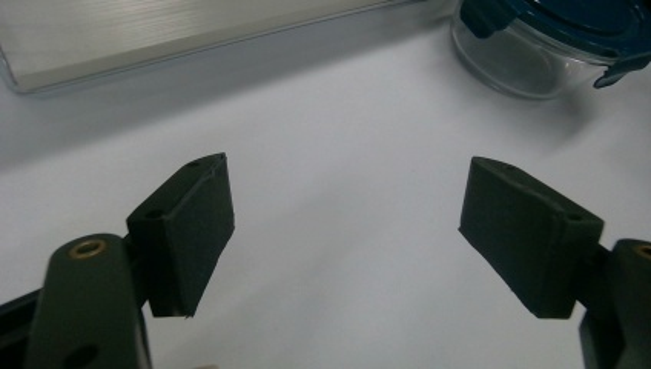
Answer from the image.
(1) How far away does the spot at pixel (143, 245) sit from the point where this was shot? Measure in mm. A rough figure will do.
Solution: 72
(2) whats closer to the camera the spot at pixel (605, 306) or the spot at pixel (436, 191)
Solution: spot at pixel (605, 306)
(3) depth check: the spot at pixel (54, 282) vs the spot at pixel (36, 83), which is farther
Solution: spot at pixel (36, 83)
(4) the depth at the spot at pixel (564, 262)? Measure in mm. A rough figure will do.
Solution: 75
(5) Checking: how far is the spot at pixel (17, 289) from my camera right now? Measure in mm. A rough figure will do.
Solution: 139
